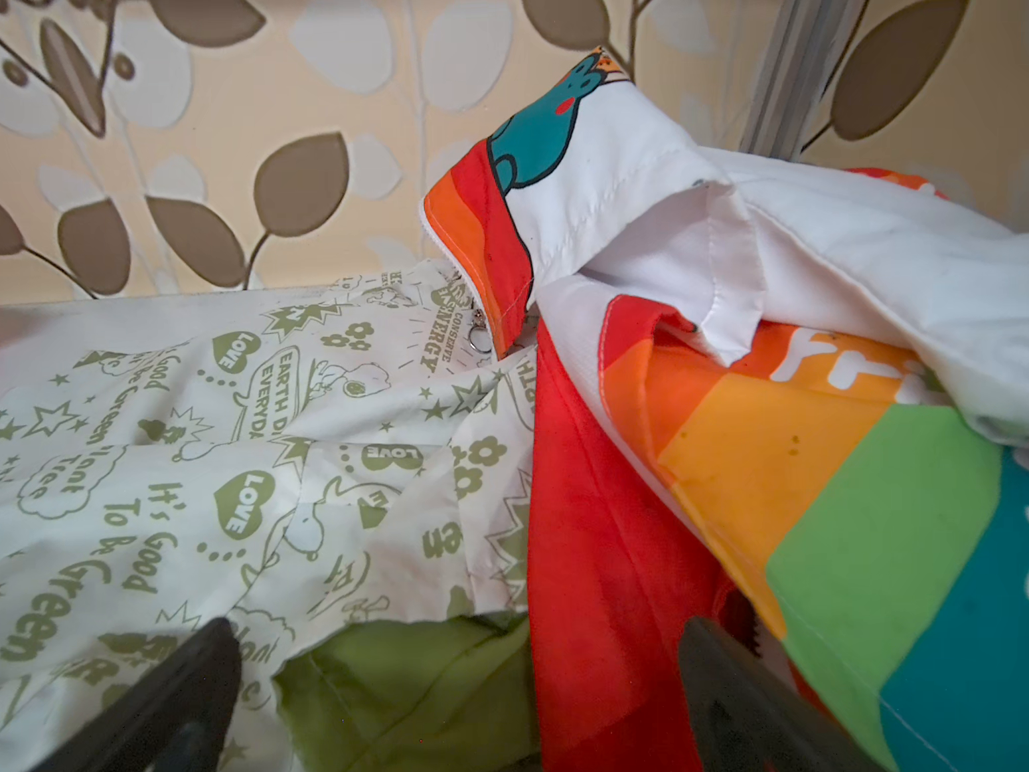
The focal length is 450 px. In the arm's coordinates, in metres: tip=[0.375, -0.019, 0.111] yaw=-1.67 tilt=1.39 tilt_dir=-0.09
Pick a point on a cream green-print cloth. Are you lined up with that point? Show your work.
Cream green-print cloth: pixel (283, 477)
Going straight down, the gripper lands at: (454, 745)
Gap right in the picture ≈ -0.078 m
Gap up in the picture ≈ 0.098 m
Picture right, in the arm's axes = (cos(yaw), sin(yaw)) = (cos(-1.67), sin(-1.67)) = (-0.099, -0.995)
Picture up, in the arm's axes = (-sin(yaw), cos(yaw)) = (0.995, -0.099)
Move = gap right × picture right + gap up × picture up = -0.078 × (-0.099, -0.995) + 0.098 × (0.995, -0.099) = (0.105, 0.068) m
Goal = tip + move = (0.375, -0.019) + (0.105, 0.068) = (0.480, 0.049) m
Distance to move = √(0.105² + 0.068²) = 0.125 m
Lined up (within 0.02 m)? 0.125 ≥ 0.02, so no
